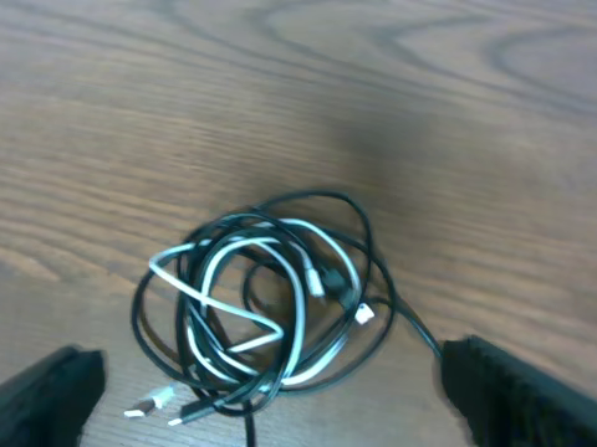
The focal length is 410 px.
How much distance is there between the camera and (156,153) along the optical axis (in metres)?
0.305

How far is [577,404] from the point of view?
0.065 m

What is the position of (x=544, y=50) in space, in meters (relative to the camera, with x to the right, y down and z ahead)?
(0.209, -0.149, 0.357)

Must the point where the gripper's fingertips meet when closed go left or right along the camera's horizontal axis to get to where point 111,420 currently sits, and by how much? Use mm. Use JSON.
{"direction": "left", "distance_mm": 111}

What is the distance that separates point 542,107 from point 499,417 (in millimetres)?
334

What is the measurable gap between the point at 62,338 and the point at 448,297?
0.262 m

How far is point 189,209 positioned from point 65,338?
0.121 metres

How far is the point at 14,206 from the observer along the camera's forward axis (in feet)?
0.934

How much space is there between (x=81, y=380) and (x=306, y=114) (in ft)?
0.897

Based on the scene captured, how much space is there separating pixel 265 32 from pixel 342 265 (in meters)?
0.212

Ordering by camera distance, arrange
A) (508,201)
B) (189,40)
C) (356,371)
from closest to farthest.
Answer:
(356,371), (508,201), (189,40)

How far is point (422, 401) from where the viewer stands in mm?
261

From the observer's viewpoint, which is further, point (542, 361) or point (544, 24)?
point (544, 24)

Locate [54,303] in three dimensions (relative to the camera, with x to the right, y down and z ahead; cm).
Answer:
(-16.8, 5.5, 26.5)

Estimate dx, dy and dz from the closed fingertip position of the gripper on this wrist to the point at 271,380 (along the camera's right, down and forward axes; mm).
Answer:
(-9, 62, 151)

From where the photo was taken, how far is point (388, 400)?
10.23 inches

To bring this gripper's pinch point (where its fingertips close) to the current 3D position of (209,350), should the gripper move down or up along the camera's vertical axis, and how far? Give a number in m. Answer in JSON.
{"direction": "down", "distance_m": 0.047}

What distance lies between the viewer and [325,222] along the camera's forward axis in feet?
0.968

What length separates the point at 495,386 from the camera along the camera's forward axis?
0.245ft

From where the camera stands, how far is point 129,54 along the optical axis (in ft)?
1.090

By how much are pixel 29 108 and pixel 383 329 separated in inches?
12.69

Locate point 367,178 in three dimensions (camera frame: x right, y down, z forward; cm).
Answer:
(5.1, -3.4, 30.8)

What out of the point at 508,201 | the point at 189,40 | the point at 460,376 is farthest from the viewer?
the point at 189,40

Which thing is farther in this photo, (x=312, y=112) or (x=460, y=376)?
(x=312, y=112)

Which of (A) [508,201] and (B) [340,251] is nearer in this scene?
(B) [340,251]

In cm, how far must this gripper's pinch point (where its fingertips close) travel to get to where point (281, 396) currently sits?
17.9

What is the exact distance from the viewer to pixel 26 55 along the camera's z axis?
0.327 meters
